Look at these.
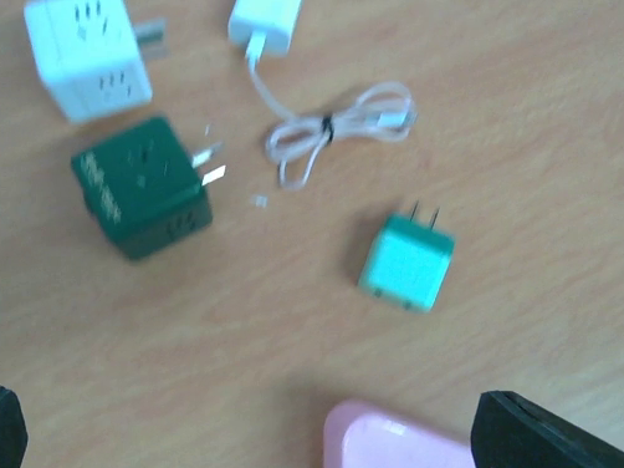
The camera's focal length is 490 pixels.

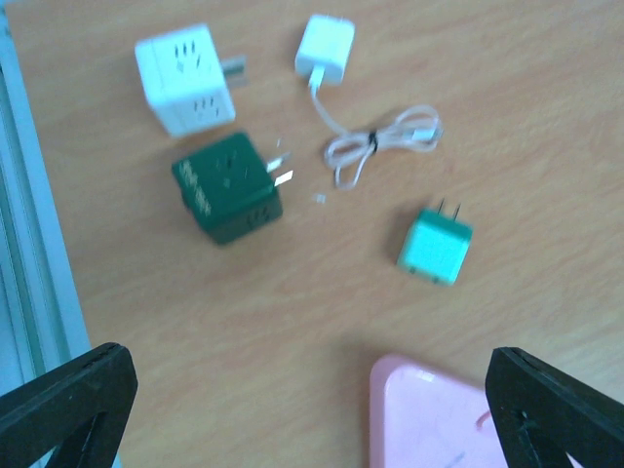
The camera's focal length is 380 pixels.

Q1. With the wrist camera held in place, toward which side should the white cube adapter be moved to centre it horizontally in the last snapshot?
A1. right

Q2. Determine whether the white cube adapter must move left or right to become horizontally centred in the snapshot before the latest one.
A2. right

